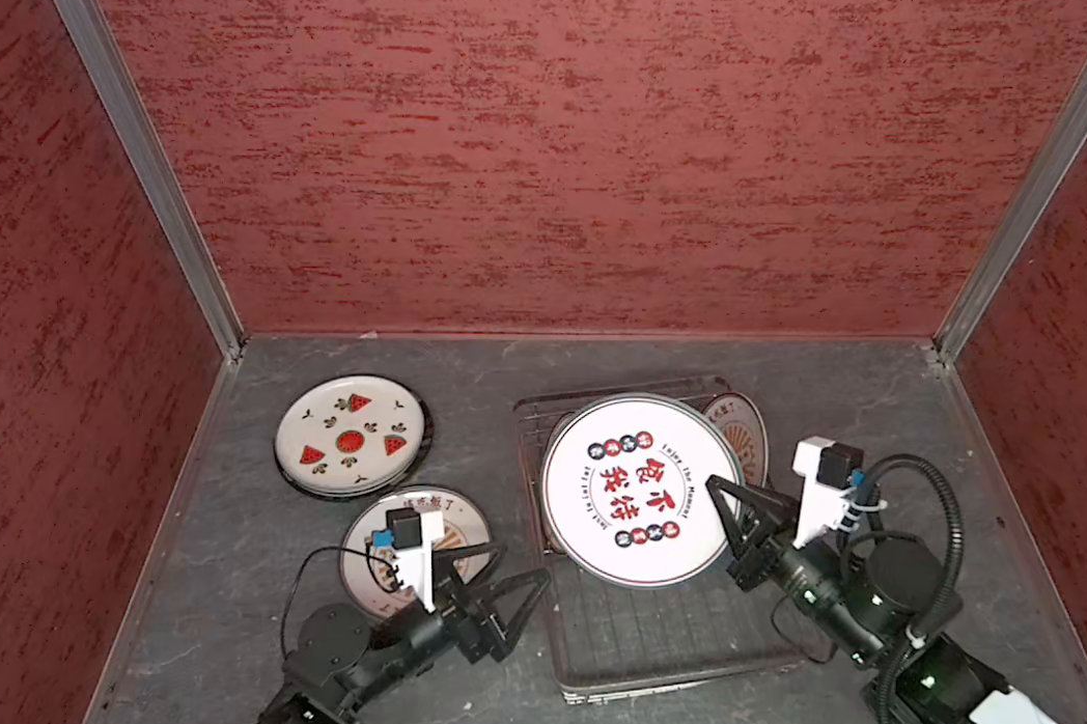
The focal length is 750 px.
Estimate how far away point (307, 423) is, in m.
1.096
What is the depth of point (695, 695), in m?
0.874
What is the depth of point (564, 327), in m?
1.276
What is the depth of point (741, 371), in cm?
121.7
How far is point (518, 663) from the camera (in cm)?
89.9
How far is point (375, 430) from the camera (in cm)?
108.6
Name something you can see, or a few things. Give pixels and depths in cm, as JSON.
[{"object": "strawberry pattern white plate", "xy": [342, 434], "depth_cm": 108.3}]
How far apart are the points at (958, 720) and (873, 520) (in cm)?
15.8
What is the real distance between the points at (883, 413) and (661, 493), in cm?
58.6
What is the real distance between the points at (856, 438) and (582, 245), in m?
0.504
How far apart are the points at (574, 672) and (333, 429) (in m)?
0.487
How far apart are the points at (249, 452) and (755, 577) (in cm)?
77.6
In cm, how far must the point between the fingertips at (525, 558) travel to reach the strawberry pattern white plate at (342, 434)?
45.6
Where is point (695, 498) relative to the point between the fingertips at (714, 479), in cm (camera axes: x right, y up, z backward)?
-1.7, -1.9, -0.8
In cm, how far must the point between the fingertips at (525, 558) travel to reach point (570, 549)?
5.1
